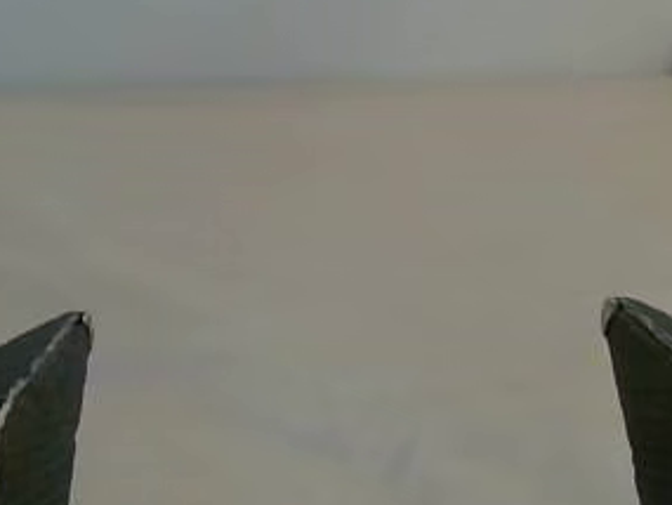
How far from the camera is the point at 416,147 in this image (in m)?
0.78

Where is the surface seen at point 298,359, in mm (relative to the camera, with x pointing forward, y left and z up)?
(517, 21, -57)

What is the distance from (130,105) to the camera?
778 mm

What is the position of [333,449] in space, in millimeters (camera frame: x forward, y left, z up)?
(459, 2, -92)

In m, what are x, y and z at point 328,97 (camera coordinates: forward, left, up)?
(0.837, 0.008, 0.136)

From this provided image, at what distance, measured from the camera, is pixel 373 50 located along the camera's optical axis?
0.88 m

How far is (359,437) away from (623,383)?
36.6 cm

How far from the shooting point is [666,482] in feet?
0.33

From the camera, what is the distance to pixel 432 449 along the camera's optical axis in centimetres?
47.1

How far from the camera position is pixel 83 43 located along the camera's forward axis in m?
0.79

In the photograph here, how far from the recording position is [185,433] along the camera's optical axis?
45.4 cm

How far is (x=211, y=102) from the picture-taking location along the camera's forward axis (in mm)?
801

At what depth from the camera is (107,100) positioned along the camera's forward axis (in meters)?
0.78

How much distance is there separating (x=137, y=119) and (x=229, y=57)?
4.67 inches

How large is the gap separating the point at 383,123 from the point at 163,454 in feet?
1.43
